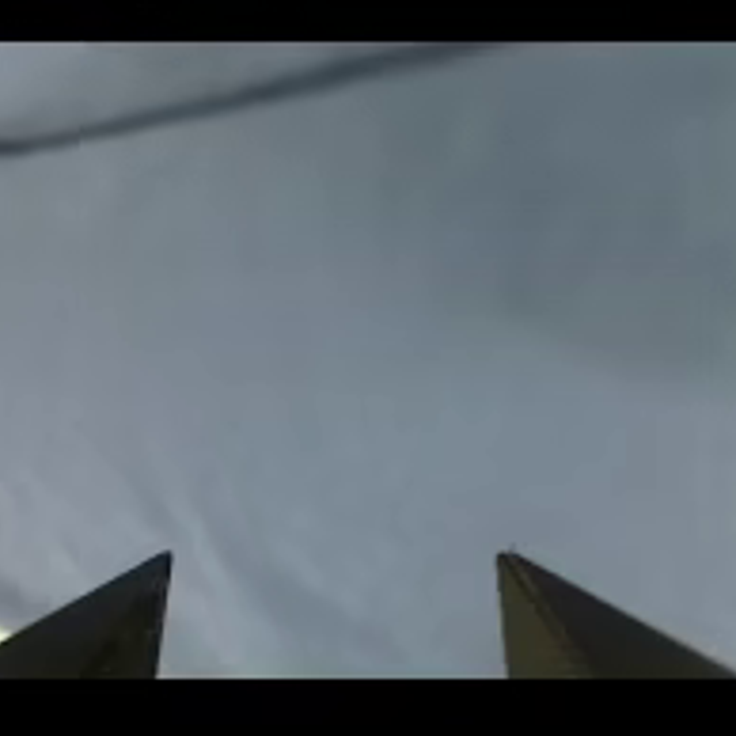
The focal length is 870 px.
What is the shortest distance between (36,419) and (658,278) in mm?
237

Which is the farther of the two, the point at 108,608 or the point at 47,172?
the point at 47,172

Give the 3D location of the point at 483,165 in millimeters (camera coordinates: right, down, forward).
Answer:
(27, -47, 207)

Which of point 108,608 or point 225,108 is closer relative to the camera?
point 108,608

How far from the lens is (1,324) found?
32.1 centimetres

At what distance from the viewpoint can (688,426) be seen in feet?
0.66

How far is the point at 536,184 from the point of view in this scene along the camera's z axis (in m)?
0.20

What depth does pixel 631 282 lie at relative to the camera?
198 millimetres

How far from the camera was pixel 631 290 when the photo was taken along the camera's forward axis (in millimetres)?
199

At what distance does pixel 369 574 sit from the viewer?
0.27 metres

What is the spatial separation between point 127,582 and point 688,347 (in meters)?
0.13

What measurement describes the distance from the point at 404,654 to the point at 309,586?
0.04m

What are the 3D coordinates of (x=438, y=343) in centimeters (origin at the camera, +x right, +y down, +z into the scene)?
(1.8, -0.6, 22.7)

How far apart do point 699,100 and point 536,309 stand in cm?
5.6

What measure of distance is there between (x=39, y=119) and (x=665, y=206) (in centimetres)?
19.3

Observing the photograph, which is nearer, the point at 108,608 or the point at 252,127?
the point at 108,608

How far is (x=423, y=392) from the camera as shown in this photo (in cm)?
23.5

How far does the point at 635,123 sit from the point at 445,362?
7.3cm

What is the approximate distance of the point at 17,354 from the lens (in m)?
0.32

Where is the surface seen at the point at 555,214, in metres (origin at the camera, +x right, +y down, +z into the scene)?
(0.043, -0.035, 0.202)

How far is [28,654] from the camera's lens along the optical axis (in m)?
0.13
